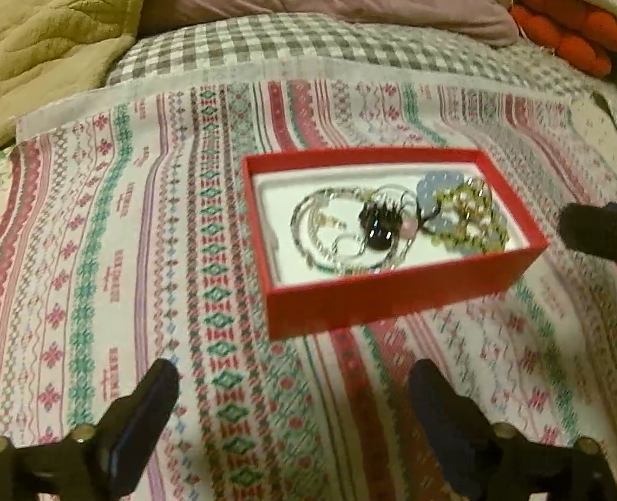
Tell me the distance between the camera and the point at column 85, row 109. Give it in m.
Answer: Roughly 0.272 m from the viewpoint.
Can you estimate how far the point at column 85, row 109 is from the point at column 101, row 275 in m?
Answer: About 0.211 m apart.
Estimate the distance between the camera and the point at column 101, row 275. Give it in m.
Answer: Its depth is about 0.192 m.
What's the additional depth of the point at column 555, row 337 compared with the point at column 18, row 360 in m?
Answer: Just about 0.032 m.
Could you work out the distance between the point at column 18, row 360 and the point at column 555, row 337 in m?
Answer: 0.384 m or so.
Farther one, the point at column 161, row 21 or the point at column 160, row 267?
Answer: Farther: the point at column 161, row 21
